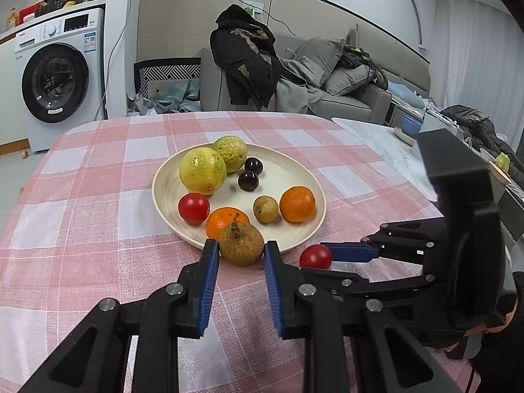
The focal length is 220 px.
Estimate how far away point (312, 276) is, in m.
0.160
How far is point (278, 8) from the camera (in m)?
1.407
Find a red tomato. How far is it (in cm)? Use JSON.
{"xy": [193, 207], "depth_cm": 20.7}
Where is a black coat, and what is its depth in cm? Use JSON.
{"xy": [242, 43], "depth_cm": 91.8}
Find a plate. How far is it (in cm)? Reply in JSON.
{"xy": [282, 173], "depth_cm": 31.0}
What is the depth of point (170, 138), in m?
0.372
